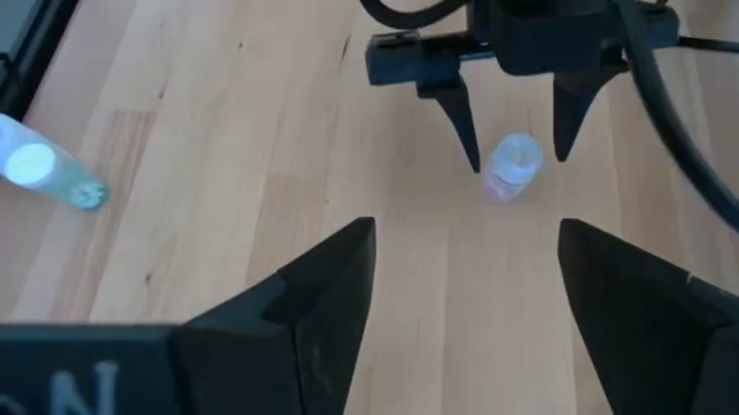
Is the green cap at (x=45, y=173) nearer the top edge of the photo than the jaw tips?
Yes.

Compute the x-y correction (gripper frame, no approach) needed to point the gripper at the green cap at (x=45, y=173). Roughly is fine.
Left 24 centimeters; down 4 centimeters.

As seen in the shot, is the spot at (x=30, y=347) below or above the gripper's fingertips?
Below.

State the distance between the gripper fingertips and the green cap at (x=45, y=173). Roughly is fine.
About 28 centimeters.

